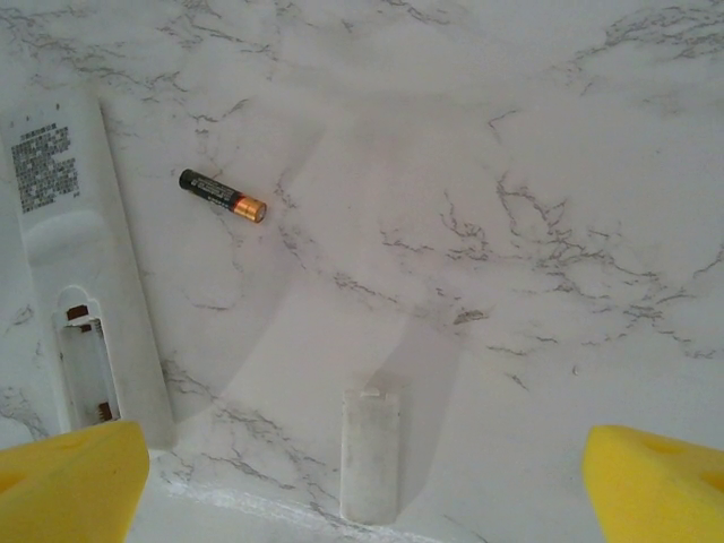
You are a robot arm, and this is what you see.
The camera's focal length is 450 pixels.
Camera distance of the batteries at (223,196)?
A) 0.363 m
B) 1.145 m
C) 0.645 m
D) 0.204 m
D) 0.204 m
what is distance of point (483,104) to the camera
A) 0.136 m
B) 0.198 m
B) 0.198 m
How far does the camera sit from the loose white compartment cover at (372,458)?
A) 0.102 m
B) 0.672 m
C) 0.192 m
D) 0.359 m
C) 0.192 m
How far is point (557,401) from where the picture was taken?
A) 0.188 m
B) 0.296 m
A) 0.188 m
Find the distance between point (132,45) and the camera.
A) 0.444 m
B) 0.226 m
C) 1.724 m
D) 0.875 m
B) 0.226 m
